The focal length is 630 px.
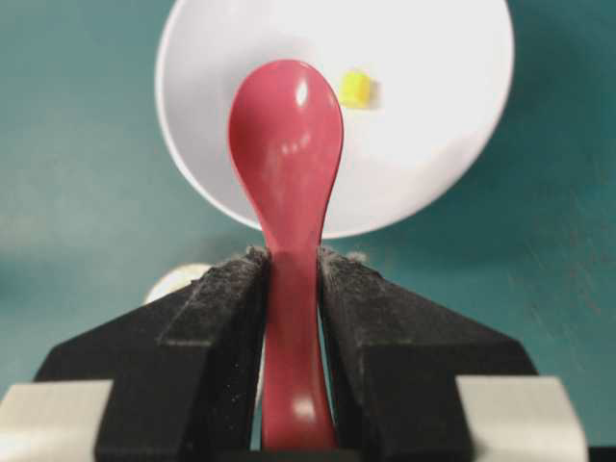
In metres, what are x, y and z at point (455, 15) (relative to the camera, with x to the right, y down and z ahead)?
(0.070, -0.104, 0.289)

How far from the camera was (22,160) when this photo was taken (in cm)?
36.5

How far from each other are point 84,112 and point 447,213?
8.42 inches

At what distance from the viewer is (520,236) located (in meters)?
0.298

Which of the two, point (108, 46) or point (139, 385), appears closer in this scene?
point (139, 385)

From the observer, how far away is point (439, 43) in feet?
0.978

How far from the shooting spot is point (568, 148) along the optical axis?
0.983 ft

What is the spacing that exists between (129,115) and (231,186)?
111mm

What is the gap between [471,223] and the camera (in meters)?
0.304

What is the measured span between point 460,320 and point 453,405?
2.5 cm

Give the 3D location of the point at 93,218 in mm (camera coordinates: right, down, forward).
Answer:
(-117, -12, 349)

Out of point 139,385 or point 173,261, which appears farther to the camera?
point 173,261

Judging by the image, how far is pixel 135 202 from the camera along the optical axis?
34.5cm

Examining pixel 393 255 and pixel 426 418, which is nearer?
pixel 426 418

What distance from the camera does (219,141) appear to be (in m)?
0.293

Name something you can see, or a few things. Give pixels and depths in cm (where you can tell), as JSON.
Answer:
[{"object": "bowl", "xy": [434, 144], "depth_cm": 28.4}, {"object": "block", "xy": [354, 89], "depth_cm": 29.9}, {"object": "spoon", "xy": [290, 134]}]

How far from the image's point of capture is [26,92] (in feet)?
1.229

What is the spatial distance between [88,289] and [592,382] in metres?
0.259
